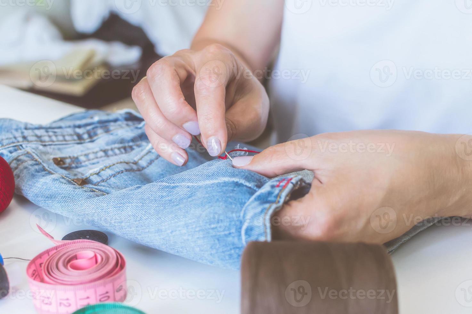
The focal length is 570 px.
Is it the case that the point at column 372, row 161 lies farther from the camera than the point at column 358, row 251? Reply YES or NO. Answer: YES
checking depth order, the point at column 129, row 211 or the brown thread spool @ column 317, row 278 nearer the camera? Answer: brown thread spool @ column 317, row 278
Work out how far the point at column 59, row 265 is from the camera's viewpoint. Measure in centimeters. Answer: 26.0
